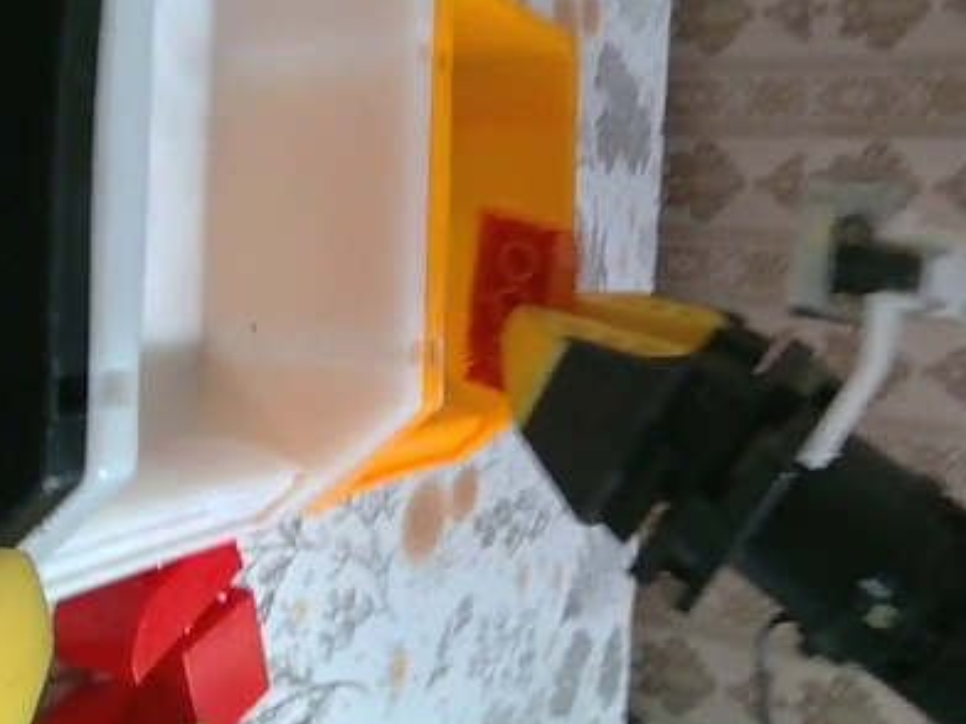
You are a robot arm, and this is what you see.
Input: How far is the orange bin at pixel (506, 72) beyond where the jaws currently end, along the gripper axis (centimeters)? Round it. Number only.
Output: 32
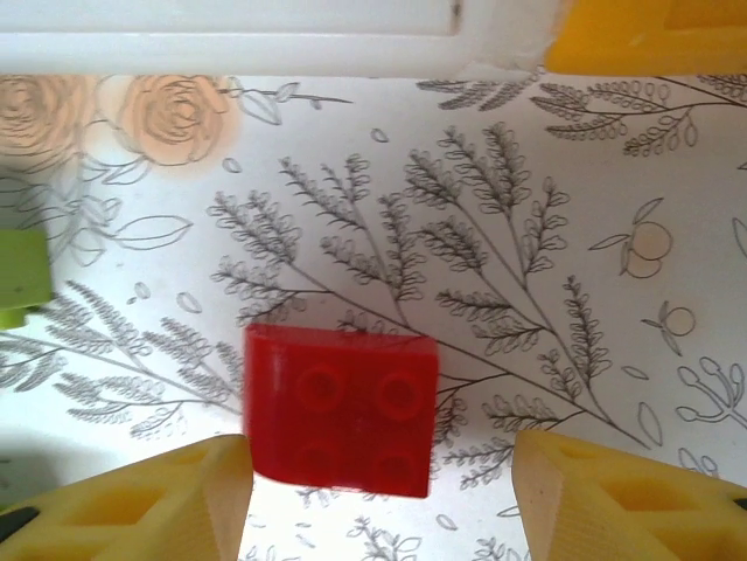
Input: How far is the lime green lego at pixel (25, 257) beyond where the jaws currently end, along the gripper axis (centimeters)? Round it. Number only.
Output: 4
